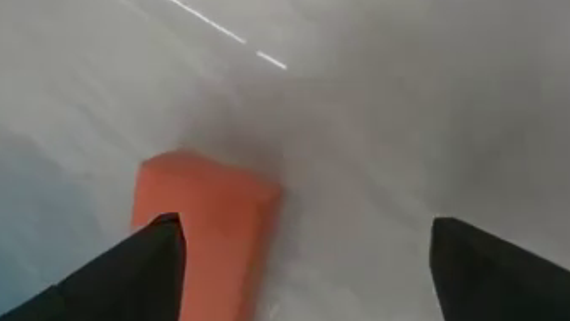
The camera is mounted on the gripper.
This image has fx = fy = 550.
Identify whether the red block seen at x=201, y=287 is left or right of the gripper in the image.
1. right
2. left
2

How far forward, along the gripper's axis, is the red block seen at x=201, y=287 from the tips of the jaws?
0.9 cm

